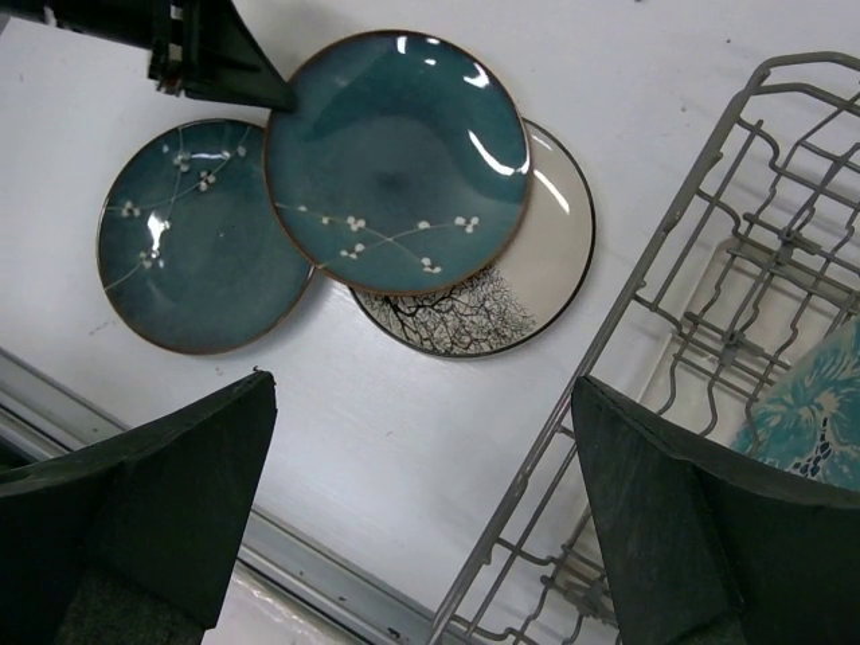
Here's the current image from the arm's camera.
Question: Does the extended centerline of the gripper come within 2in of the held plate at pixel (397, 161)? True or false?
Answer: false

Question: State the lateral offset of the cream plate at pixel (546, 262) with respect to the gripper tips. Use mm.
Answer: Just about 92mm to the right.

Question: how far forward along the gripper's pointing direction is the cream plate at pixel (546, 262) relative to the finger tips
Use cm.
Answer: That'd be 24.1cm.

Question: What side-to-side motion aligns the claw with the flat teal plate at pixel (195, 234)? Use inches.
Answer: Just about 8.7in to the left.

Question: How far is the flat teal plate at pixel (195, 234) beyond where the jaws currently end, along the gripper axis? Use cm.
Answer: Roughly 28.4cm ahead of the tips.

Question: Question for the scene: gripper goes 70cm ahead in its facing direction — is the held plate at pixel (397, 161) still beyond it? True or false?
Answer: false

